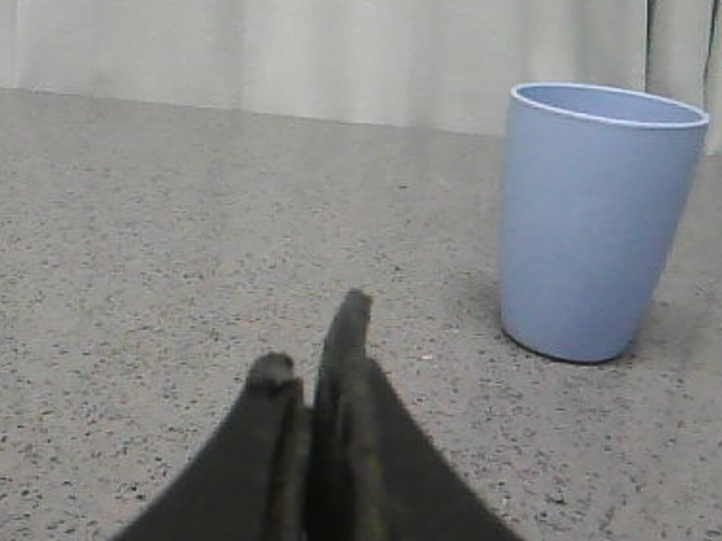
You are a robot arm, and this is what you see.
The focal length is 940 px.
**Would the spot at <676, 240> be farther from the viewpoint than the spot at <150, 447>?
[1] Yes
[2] No**
1

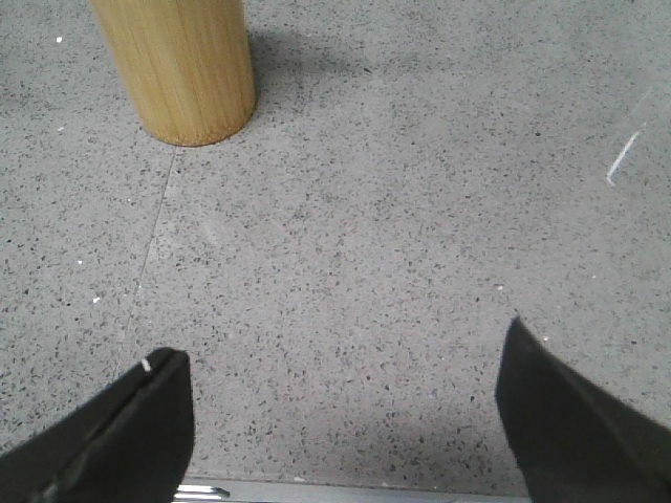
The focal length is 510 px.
**Would the spot at <287, 441> be farther from the viewpoint than the spot at <460, 223>?
[1] No
[2] Yes**
1

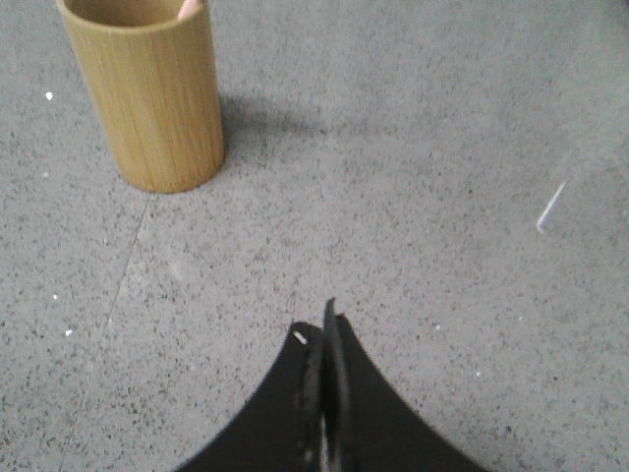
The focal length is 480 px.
**Would the spot at <371, 36> be farther from the viewpoint than the spot at <225, 226>?
[1] No
[2] Yes**
2

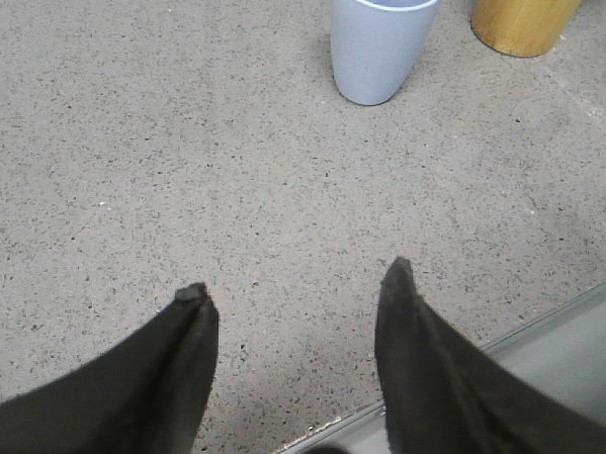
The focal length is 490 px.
**Would the spot at <317, 346> be farther from the viewpoint than the spot at <208, 79>?
[1] Yes
[2] No**
2

